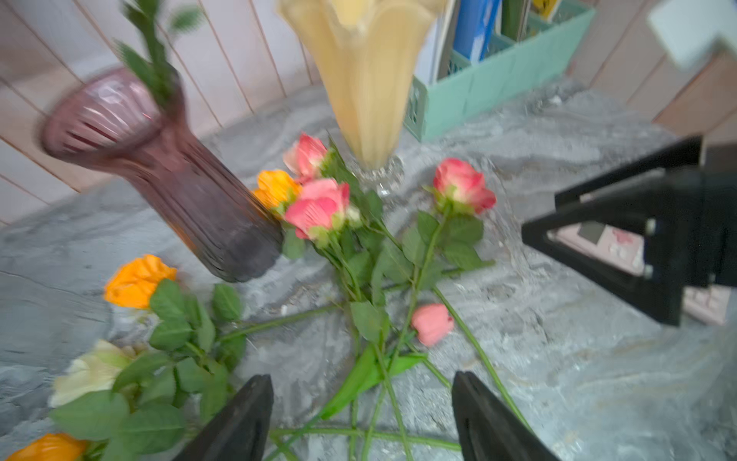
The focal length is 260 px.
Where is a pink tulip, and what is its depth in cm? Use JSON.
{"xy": [431, 317], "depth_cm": 26.6}
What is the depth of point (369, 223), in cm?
33.5
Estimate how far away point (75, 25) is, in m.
0.34
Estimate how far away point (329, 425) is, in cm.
26.0
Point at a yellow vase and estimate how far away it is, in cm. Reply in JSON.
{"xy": [362, 37], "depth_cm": 18.4}
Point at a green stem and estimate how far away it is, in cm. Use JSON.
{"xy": [469, 335], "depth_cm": 27.6}
